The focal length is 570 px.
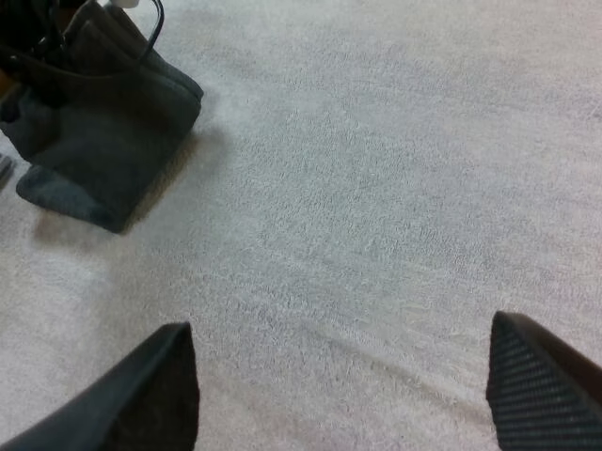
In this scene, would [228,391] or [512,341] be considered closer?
[512,341]

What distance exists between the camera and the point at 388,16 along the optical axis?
1.900 feet

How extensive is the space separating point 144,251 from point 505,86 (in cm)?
35.9

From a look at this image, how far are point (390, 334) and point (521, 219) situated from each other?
0.439ft

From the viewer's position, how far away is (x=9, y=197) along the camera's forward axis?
2.106 ft

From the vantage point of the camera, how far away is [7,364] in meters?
0.537

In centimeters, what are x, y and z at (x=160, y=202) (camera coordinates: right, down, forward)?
(-14.5, -3.2, 56.6)

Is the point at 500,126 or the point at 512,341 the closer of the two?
the point at 512,341

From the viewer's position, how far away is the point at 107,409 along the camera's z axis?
0.263 feet

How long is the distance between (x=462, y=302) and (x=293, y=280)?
0.450 ft

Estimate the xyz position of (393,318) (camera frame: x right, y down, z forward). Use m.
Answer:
(0.065, 0.064, 0.437)

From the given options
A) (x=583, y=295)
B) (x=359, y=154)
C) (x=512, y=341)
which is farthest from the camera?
(x=359, y=154)

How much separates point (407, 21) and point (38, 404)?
495 mm

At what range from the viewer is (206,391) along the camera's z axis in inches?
18.10

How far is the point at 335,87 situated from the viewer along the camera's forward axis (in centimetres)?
55.9

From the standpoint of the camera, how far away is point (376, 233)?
47.4 cm

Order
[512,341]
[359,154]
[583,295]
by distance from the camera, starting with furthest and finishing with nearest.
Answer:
[359,154] → [583,295] → [512,341]

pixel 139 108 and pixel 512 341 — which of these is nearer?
pixel 512 341

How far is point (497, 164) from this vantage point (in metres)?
0.468

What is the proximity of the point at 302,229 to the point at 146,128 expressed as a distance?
0.636 ft

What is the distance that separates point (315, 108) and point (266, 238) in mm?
142

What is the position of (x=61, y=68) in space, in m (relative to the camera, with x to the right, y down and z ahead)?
(-0.210, -0.142, 0.494)

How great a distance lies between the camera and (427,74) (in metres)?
0.531
